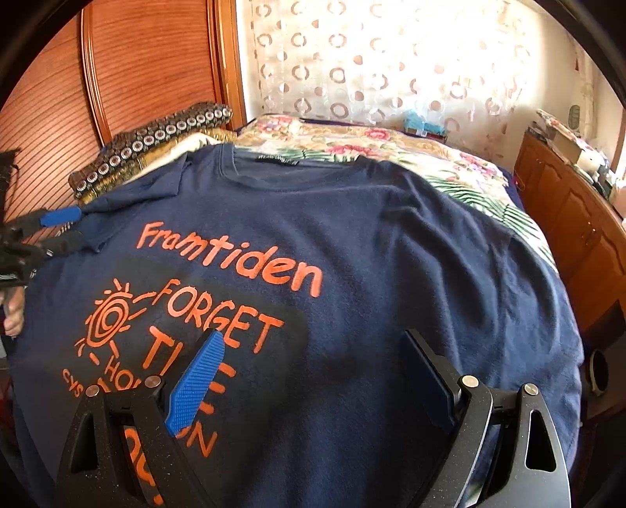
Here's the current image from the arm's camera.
From where the picture was taken, point column 484, row 366 is about 116 mm away.
The range from the camera to point column 394, row 145 is 1028 mm.
From where the picture was taken, point column 168, row 316 is about 158 mm away.
Point column 155, row 231 is at a depth of 223 mm.
The z-distance from the camera to point column 230, row 126 is 1162 mm.
Measured from the camera, point column 462, row 265 is 161 mm away.
Seen from the camera, point column 452, row 387 lies at a depth of 67 mm.
